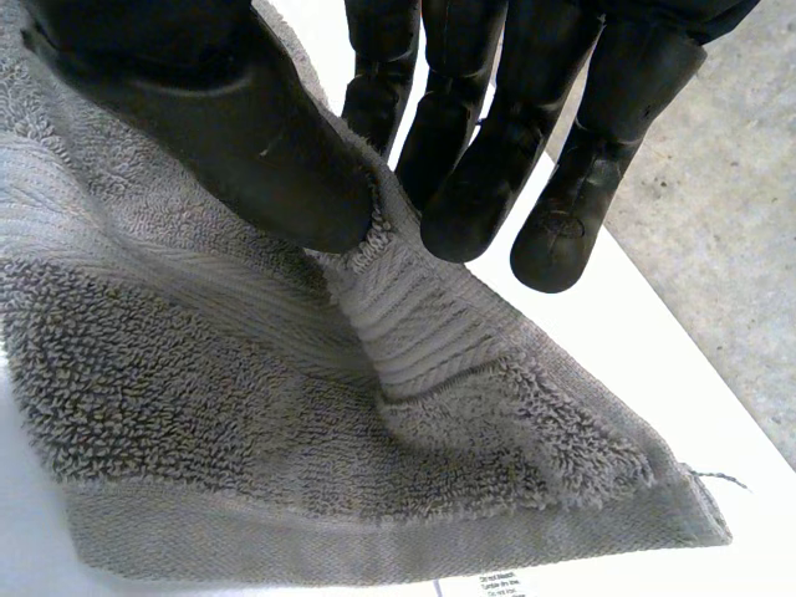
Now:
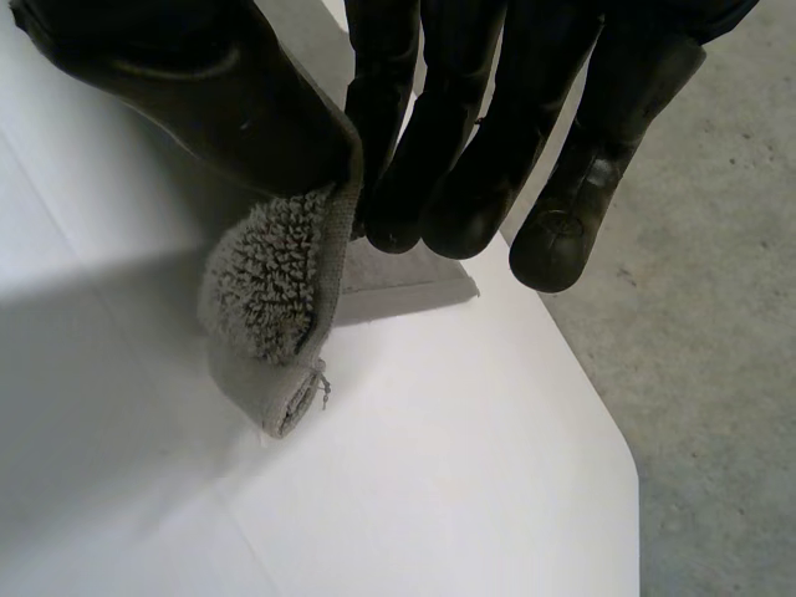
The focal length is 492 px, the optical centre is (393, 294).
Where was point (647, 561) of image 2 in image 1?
out of view
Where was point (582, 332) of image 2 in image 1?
[762, 392]
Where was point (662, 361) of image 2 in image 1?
out of view
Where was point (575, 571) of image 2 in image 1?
out of view
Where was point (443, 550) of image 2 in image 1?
out of view
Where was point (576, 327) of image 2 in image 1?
[753, 386]
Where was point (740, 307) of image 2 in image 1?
out of view
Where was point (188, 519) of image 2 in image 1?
out of view
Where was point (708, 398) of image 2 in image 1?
out of view
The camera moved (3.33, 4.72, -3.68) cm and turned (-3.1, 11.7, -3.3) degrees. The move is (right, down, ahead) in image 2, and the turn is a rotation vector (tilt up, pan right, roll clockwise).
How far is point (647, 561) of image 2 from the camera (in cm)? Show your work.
Same point in image 1: out of view, so can't triangulate
Estimated depth ≈ 69.8 cm
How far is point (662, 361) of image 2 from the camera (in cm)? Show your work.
Same point in image 1: out of view, so can't triangulate
Estimated depth ≈ 62.0 cm
